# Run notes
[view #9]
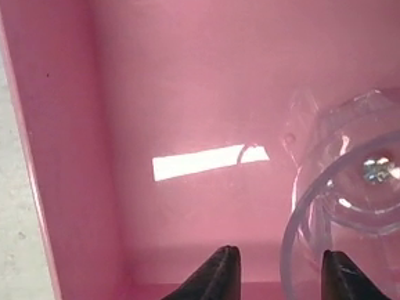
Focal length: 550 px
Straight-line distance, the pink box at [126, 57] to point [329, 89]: 9 cm.
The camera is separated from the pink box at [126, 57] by 24 cm.
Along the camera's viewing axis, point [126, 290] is 26 cm out.
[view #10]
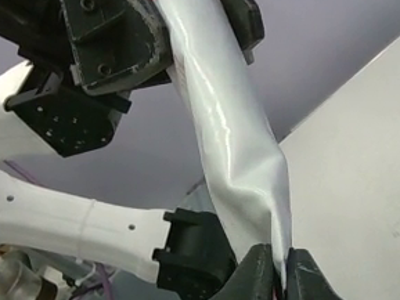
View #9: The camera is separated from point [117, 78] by 24 cm.
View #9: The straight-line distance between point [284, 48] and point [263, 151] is 4 cm.
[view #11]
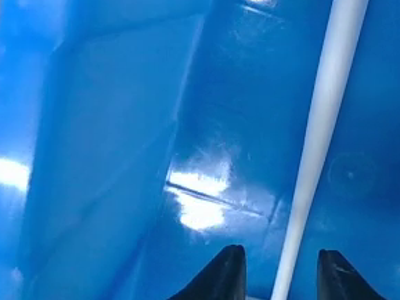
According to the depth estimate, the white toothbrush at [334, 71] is 17 cm from the camera.
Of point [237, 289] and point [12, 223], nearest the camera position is point [12, 223].
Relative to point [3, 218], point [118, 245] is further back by 7 cm.
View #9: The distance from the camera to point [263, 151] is 24 cm.
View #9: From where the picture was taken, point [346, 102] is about 23 cm away.
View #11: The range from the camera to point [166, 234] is 21 cm.
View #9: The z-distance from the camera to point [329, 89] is 23 cm.
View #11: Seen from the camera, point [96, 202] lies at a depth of 12 cm.
